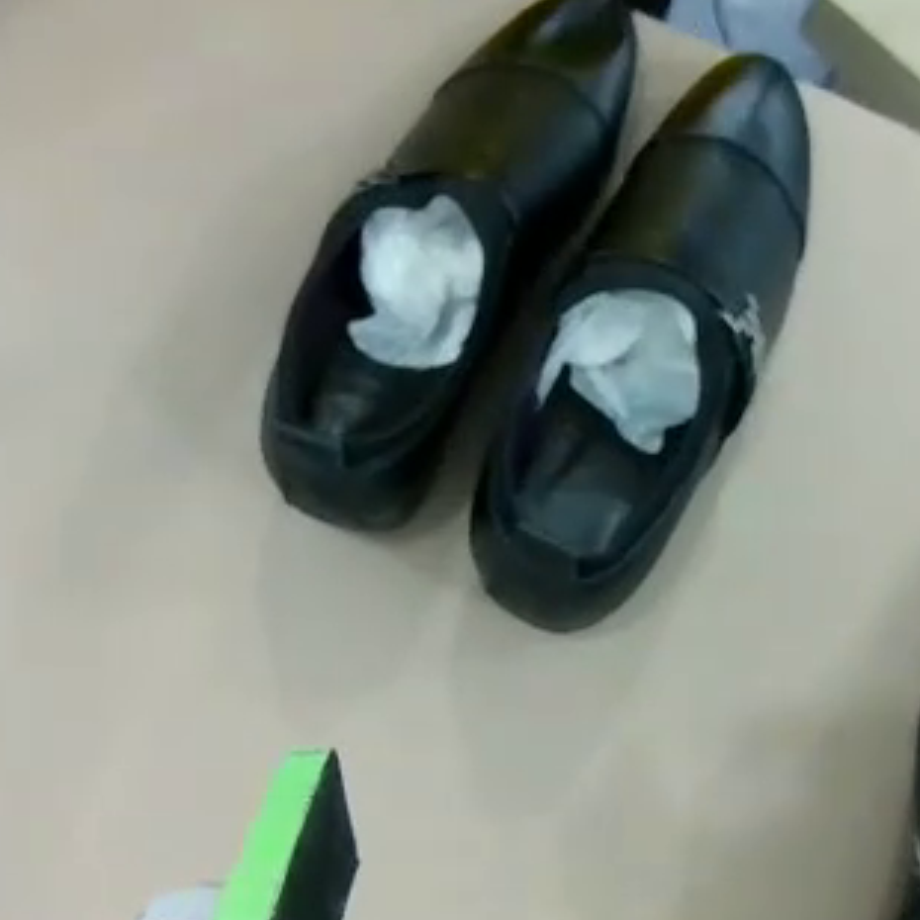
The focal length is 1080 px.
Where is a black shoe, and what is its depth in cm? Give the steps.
Position in the image: (514, 138)
Opposite edges: (356, 193), (523, 290)
Span in the image = √((523 - 356)² + (290 - 193)²) = 193 px
Physical span ≈ 7.2 cm
Distance from the camera = focal length · physical span / span in the image = 1080 · 7.2 / 193 = 40.3 cm
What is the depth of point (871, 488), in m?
0.46
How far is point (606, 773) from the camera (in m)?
0.43
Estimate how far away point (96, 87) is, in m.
0.47
